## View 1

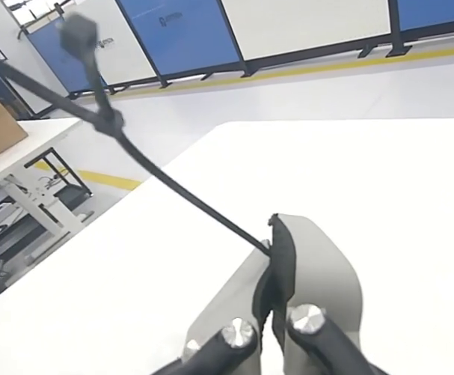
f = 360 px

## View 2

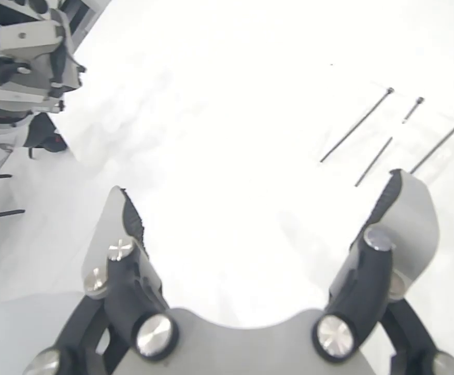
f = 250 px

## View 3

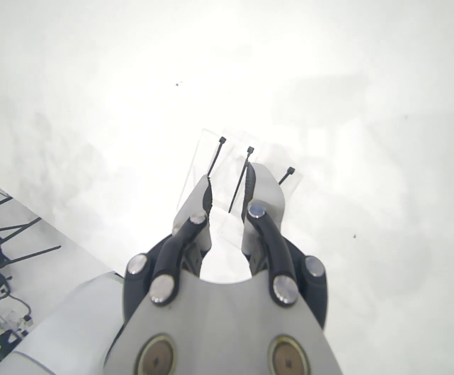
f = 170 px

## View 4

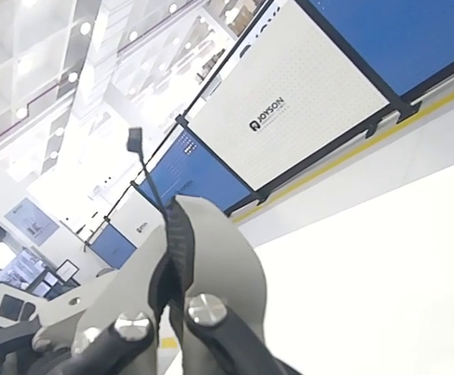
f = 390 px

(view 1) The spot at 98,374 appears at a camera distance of 1 foot.
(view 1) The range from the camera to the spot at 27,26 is 17 feet.
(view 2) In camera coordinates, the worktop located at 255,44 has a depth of 1 foot.
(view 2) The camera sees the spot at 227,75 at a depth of 1 foot.
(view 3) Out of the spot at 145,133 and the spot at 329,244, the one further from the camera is the spot at 145,133.
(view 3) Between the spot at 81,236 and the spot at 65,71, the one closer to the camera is the spot at 65,71.
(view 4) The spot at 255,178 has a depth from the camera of 11 feet.
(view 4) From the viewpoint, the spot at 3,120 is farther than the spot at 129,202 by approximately 10 feet.
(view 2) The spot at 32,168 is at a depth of 7 feet.
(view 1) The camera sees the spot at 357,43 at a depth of 8 feet.
